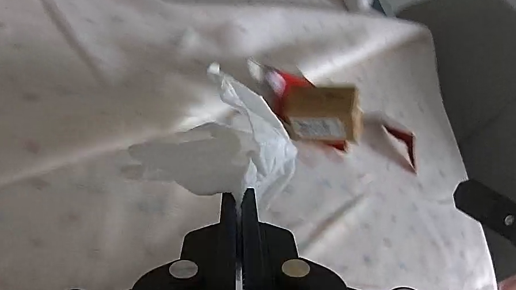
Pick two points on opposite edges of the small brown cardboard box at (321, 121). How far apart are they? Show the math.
True span ≈ 3.6 cm
Edges: (321, 86), (321, 141)
Apparent span = 141 - 86 = 55 px
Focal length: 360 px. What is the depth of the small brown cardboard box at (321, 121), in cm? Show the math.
Depth = focal length · true span / apparent span = 360 · 3.6 / 55 = 23.6 cm
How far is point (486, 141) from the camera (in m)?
0.464
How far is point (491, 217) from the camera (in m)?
0.144
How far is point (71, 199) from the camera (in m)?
0.159
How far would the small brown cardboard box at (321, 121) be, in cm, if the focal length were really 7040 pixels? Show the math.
Depth = focal length · true span / apparent span = 7040 · 3.6 / 55 = 460.8 cm
